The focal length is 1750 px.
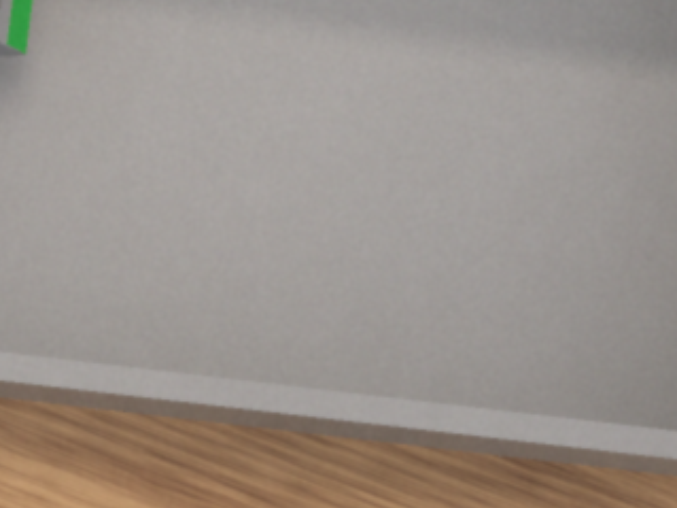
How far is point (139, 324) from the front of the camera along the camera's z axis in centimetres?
85.1

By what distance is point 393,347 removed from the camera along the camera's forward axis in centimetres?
86.9

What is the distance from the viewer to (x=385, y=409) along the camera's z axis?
0.74 metres

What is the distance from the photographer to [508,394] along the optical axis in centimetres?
87.4

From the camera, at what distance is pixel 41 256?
84.8cm

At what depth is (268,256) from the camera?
2.840 ft

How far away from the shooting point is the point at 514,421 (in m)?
0.75

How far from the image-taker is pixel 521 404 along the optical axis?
0.87 meters

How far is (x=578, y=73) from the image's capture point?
90.4 centimetres
